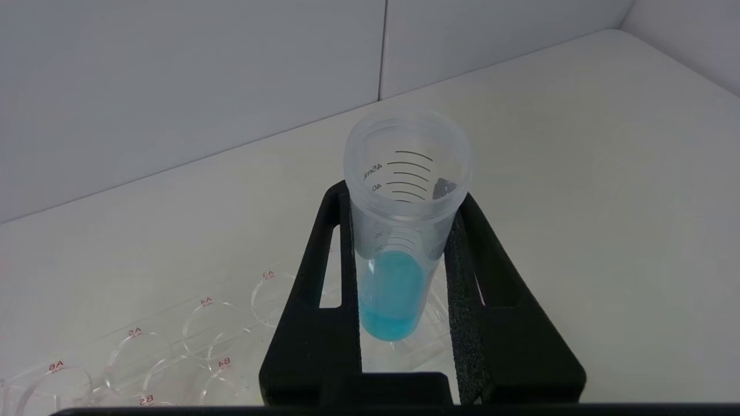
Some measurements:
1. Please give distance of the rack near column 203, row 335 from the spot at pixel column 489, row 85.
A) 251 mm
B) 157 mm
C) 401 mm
C) 401 mm
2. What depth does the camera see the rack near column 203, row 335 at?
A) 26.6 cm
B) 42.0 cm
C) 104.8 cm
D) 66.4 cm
A) 26.6 cm
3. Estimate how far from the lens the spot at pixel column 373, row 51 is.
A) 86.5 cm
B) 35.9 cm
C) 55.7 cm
B) 35.9 cm
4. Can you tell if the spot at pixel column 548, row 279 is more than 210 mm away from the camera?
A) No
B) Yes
B) Yes
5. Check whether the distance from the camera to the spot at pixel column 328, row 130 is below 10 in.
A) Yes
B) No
B) No
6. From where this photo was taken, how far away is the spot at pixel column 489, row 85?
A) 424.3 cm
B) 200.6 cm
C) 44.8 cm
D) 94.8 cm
C) 44.8 cm
